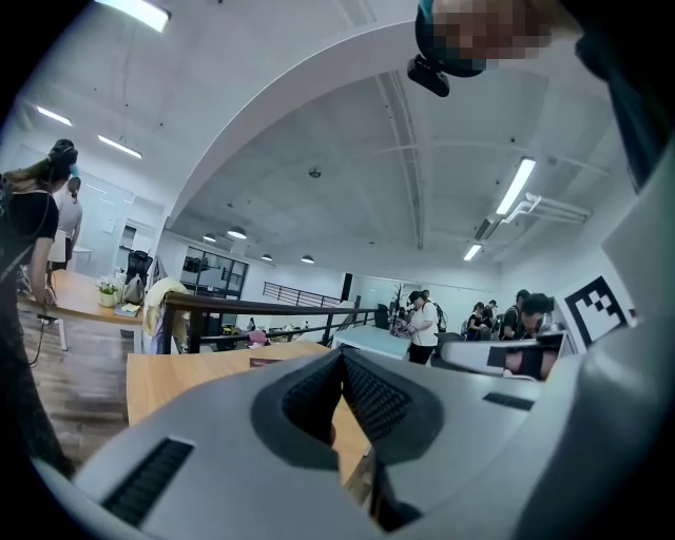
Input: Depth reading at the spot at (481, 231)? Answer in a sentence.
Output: From the viewpoint of this photo, the spot at (481, 231) is 2.5m away.
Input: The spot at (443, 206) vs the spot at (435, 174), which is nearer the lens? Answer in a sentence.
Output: Measured from the camera, the closer of the spot at (443, 206) and the spot at (435, 174) is the spot at (435, 174).
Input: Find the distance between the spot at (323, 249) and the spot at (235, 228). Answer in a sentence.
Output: A string stretched from the spot at (323, 249) to the spot at (235, 228) would measure 3.5m.
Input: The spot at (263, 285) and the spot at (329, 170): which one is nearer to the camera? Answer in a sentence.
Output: Comparing the spot at (263, 285) and the spot at (329, 170), the smaller distance from the camera belongs to the spot at (329, 170).
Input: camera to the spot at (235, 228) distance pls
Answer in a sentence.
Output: Looking through the camera, the spot at (235, 228) is about 3.9m away.
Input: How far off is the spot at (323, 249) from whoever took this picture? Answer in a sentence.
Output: The spot at (323, 249) is at a depth of 6.6m.
